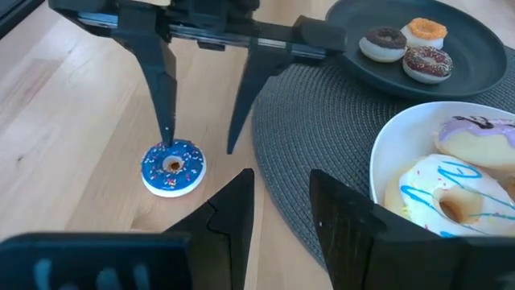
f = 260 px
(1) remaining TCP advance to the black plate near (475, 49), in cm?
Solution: Roughly 21.7 cm
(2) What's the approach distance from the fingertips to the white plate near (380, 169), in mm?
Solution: Roughly 91 mm
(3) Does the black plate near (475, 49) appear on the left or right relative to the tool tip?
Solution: Right
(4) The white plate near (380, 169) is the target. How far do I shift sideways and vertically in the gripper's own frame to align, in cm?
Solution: Right by 8.7 cm, down by 3.4 cm
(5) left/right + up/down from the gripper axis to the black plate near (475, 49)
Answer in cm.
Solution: Right by 23.5 cm, up by 5.5 cm
